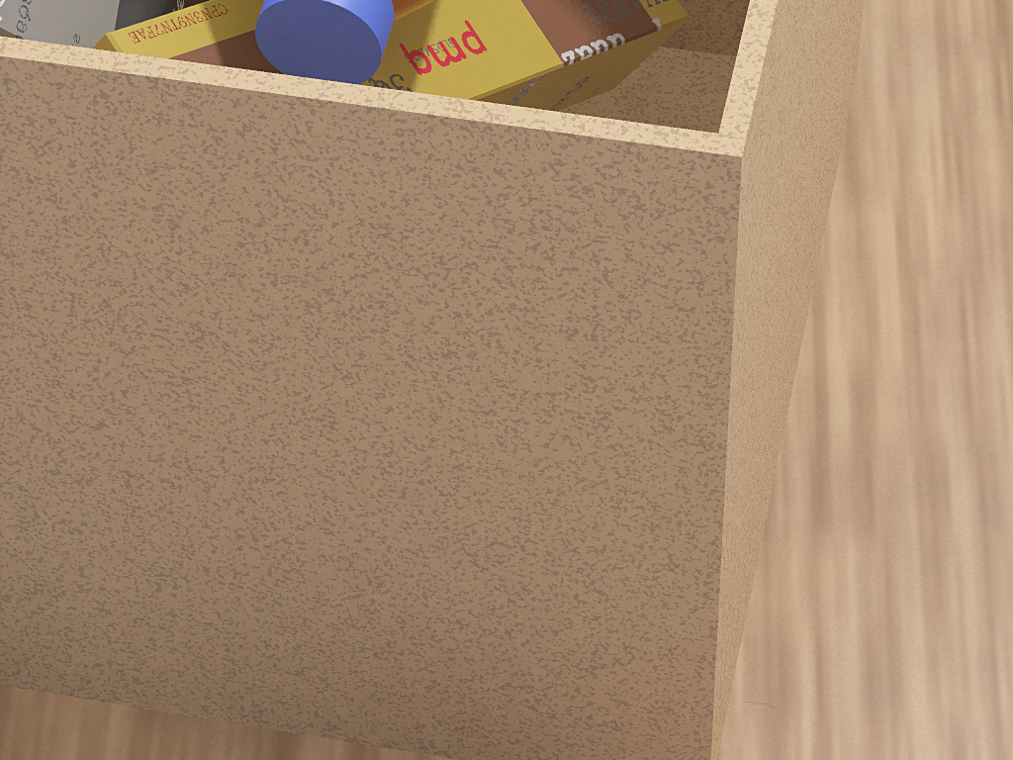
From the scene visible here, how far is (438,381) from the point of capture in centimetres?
74.8

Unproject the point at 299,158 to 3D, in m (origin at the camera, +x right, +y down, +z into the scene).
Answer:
(-0.042, -0.045, 0.705)

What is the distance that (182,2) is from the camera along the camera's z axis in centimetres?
94.2

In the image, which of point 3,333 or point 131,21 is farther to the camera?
point 131,21

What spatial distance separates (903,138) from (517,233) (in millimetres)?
307

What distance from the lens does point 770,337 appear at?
0.82 metres

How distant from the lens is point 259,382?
2.497ft

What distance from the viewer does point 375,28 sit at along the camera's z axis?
801mm

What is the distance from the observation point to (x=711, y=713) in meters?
0.82

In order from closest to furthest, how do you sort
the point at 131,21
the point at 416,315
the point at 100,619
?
the point at 416,315
the point at 100,619
the point at 131,21

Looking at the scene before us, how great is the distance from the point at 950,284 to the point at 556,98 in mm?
122

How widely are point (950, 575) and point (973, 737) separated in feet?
0.17

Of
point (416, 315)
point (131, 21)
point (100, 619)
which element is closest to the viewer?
point (416, 315)

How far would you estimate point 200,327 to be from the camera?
0.75m

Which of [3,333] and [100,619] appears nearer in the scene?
[3,333]

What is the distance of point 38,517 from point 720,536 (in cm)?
16.3

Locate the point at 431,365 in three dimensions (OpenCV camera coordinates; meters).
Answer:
(-0.016, -0.003, 0.745)

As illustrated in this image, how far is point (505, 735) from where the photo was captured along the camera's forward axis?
0.84m

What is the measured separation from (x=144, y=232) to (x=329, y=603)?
0.12 metres

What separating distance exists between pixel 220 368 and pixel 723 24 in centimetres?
29.0

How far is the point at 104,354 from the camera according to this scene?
2.509ft

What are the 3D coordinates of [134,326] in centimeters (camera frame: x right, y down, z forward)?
(-8.0, -1.2, 75.5)
